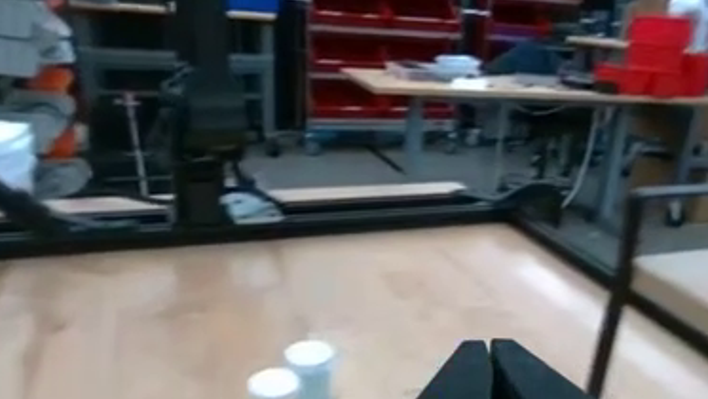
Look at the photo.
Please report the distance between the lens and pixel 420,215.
Approximately 73.6 centimetres
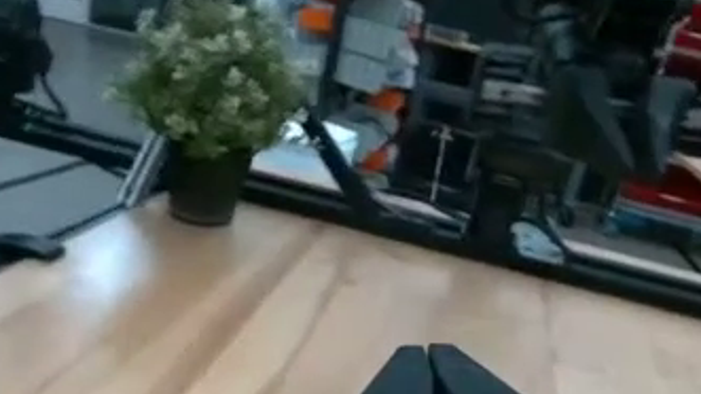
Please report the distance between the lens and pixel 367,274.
Approximately 64.8 centimetres
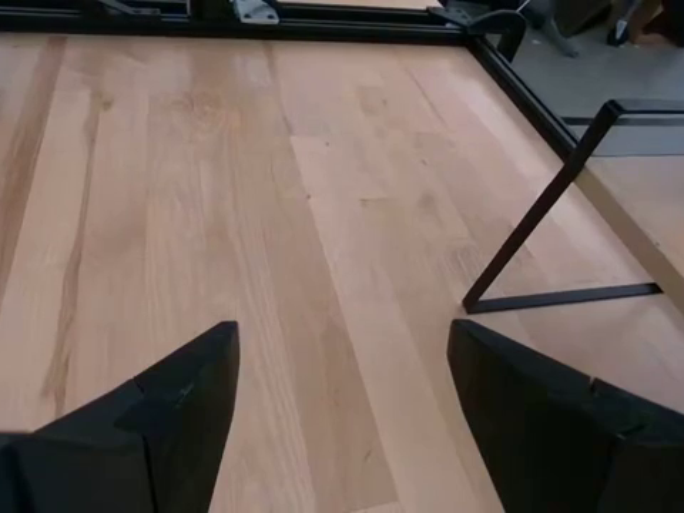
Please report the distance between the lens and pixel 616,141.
Approximately 25.7 centimetres
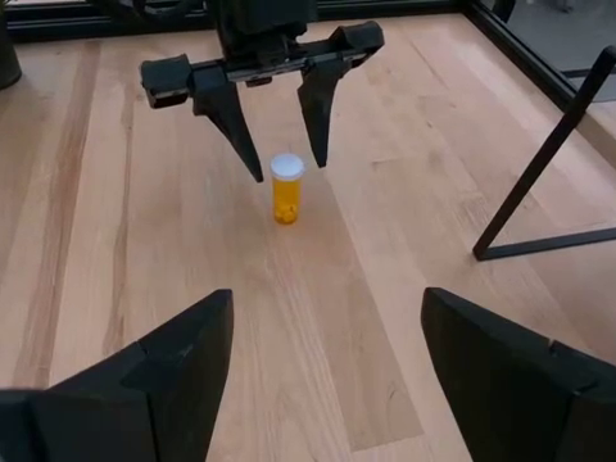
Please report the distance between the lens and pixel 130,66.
Approximately 51.1 centimetres
